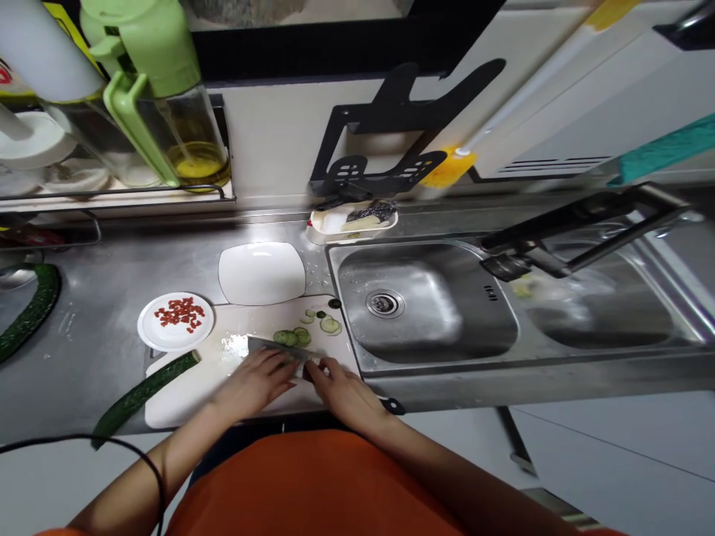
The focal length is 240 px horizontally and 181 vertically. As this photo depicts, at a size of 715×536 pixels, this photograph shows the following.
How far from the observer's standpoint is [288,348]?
0.447 m

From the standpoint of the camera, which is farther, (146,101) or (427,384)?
(427,384)

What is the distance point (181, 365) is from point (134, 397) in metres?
0.096

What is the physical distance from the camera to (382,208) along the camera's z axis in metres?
0.539

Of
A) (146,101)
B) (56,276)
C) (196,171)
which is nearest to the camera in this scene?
(146,101)

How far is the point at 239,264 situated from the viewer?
45.1 centimetres

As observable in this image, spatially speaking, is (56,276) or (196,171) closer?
(196,171)

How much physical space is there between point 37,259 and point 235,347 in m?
0.523

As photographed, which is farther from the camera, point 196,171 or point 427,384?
point 427,384

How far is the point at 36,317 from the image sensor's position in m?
0.275

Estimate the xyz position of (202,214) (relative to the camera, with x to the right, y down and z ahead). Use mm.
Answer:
(-329, -160, 443)

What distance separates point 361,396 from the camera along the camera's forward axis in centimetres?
36.9

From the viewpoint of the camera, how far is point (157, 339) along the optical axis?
1.157 ft

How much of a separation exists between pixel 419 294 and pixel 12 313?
101.7 centimetres

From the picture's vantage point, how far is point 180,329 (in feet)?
1.230

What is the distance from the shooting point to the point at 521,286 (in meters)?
0.921

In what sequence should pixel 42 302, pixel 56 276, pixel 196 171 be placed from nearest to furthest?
pixel 196 171, pixel 42 302, pixel 56 276

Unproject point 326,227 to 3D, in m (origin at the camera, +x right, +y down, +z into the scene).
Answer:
(-0.064, -0.115, 0.518)

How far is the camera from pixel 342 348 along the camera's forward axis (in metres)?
0.483

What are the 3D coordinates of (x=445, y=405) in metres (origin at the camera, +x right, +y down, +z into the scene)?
(0.147, 0.340, 0.546)

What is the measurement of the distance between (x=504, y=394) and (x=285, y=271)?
20.17 inches

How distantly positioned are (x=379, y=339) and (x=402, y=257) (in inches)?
12.72

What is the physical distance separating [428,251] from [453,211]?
6.21 inches
